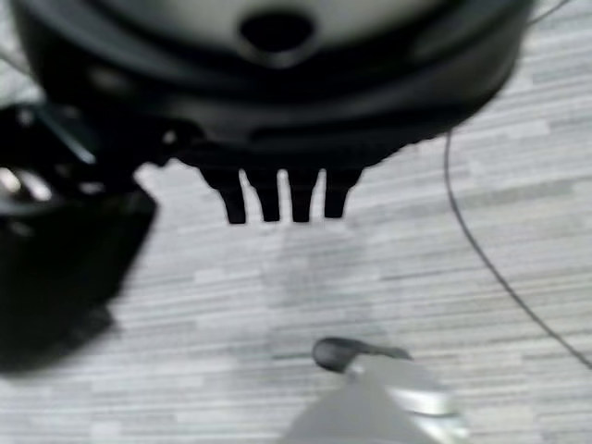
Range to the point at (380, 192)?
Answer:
Approximately 61.4 cm.
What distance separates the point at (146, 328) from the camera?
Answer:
Approximately 68.1 cm.
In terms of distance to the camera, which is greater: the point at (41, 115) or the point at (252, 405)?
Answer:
The point at (252, 405).
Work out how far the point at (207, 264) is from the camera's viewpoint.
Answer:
Approximately 66.8 cm.
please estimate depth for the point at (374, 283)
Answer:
Approximately 58.3 cm.
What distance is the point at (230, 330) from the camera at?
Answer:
Approximately 63.0 cm.
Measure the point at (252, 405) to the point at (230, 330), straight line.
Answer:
Approximately 15.9 cm.
